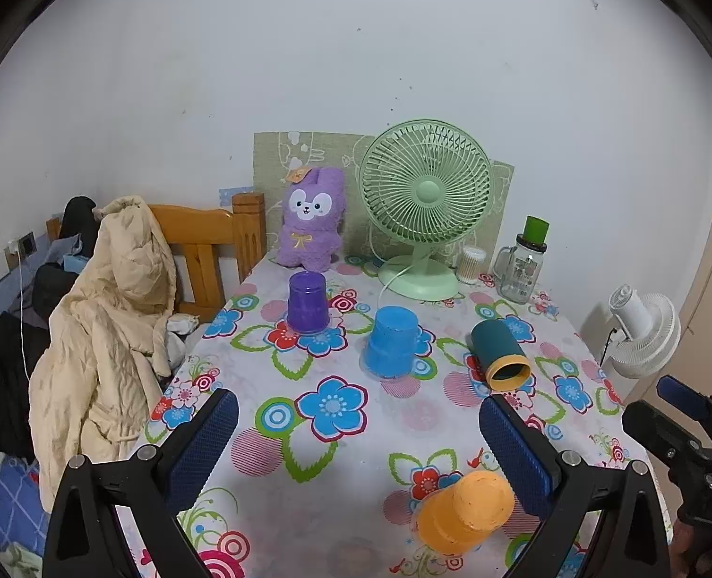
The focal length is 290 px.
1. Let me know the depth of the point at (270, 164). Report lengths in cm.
60.3
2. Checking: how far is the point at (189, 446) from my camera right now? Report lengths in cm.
6.7
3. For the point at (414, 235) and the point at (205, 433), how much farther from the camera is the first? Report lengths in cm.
39.9
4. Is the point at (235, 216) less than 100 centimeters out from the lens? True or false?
True
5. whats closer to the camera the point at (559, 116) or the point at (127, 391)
point at (127, 391)
